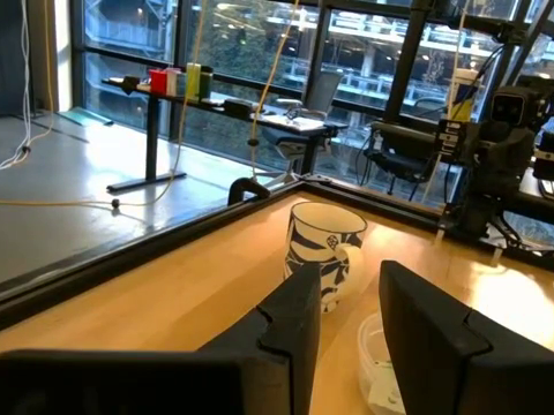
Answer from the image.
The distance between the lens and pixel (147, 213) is 2.33 meters.
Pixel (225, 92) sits 3.48 meters from the camera.
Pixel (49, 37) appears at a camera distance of 3.74 meters.
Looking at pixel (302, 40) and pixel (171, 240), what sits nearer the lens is pixel (171, 240).
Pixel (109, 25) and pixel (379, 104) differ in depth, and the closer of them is pixel (379, 104).
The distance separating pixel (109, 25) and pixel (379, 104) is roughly 2.76 meters.
